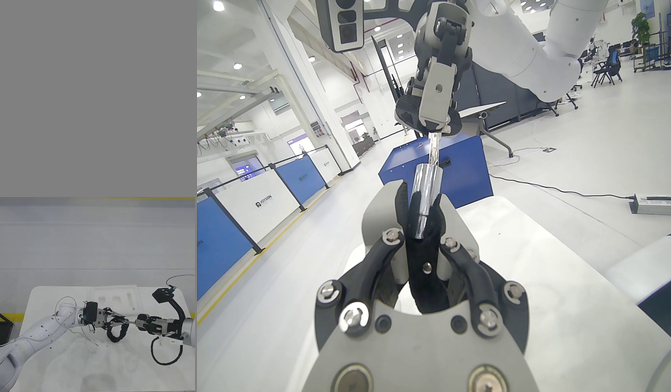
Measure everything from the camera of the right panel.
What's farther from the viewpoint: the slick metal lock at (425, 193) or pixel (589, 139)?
Pixel (589, 139) is the more distant one.
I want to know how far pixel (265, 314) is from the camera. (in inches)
55.4 inches from the camera.
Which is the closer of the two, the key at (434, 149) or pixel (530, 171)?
Should be the key at (434, 149).
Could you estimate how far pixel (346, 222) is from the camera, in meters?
That's 2.516 meters.
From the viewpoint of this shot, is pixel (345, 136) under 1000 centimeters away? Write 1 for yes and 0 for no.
1
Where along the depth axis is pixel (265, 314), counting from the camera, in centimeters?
139.7 centimeters from the camera.
